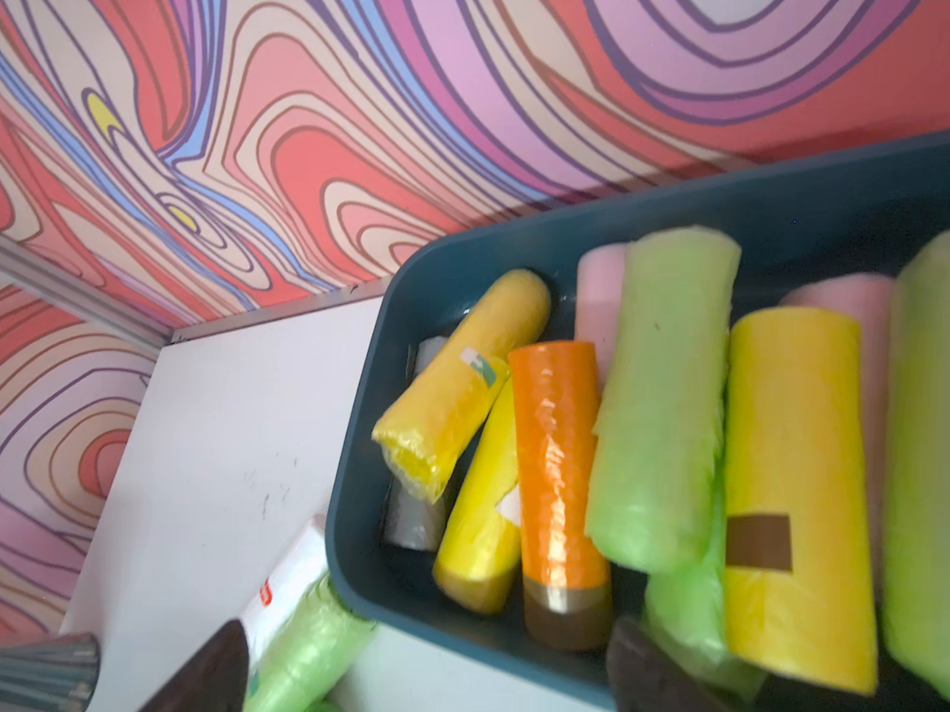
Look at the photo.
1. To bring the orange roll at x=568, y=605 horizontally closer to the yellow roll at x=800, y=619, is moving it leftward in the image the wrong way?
yes
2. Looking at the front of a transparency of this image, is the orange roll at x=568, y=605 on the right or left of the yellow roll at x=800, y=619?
left
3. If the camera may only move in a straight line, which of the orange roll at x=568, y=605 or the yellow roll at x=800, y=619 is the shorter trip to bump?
the yellow roll
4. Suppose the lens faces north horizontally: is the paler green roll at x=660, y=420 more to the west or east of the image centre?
east
